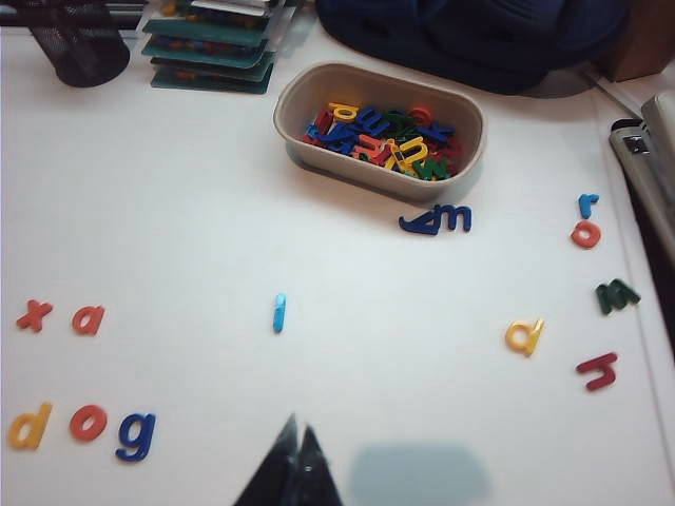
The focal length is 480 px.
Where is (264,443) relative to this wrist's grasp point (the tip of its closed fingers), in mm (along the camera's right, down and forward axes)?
(-48, 100, 247)

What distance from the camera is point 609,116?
0.492 m

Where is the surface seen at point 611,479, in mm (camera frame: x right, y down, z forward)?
(182, 155, 326)

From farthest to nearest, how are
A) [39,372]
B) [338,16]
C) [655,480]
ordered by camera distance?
1. [338,16]
2. [39,372]
3. [655,480]

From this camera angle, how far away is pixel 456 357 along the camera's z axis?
37.1cm

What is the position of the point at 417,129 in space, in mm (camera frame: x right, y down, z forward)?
(71, -118, 463)

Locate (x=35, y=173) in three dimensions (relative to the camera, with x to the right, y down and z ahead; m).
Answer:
(-0.304, -0.077, 0.474)

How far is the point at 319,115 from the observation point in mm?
484

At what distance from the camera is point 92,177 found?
1.542 ft

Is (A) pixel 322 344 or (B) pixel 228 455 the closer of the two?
(B) pixel 228 455

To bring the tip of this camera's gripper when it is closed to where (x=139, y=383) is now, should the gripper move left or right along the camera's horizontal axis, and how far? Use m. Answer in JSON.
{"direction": "left", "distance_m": 0.146}

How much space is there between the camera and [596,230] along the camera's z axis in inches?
16.51

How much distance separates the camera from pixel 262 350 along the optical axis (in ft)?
1.239

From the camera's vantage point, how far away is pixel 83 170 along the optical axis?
475mm

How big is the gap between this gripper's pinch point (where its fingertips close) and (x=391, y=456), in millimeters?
267

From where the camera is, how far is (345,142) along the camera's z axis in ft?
1.527

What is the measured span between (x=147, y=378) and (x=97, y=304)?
0.274ft

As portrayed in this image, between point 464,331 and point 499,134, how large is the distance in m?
0.217

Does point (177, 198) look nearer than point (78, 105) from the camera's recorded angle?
Yes

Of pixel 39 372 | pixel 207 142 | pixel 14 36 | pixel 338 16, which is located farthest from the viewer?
pixel 14 36

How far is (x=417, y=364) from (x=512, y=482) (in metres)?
0.100

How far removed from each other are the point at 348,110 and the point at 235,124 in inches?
4.67

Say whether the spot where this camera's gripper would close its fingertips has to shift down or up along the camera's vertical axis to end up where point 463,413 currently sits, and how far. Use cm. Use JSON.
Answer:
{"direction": "down", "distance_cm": 8.1}

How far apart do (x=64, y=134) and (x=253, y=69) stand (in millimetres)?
207

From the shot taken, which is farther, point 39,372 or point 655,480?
point 39,372

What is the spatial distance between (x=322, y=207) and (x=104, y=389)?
0.232 meters

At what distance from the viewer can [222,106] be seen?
1.685ft
